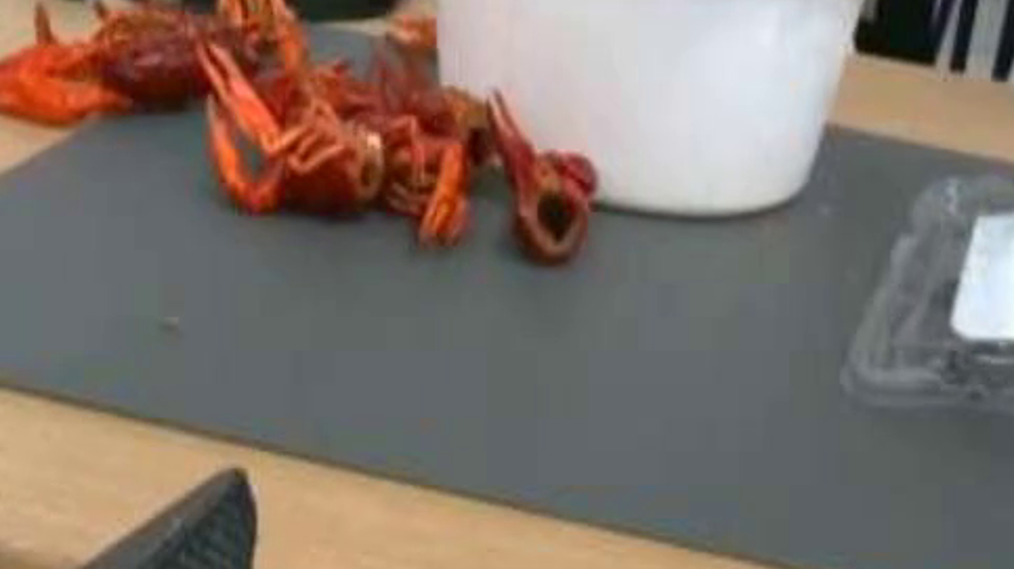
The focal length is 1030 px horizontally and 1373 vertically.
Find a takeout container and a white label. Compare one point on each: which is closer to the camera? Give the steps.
Takeout container: pixel (662, 28), depth ~ 40.8 cm
White label: pixel (1010, 280), depth ~ 36.9 cm
Comparison: 36.9 < 40.8
Closer: white label
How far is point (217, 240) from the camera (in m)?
0.375
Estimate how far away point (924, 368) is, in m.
0.359
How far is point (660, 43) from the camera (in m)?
0.411
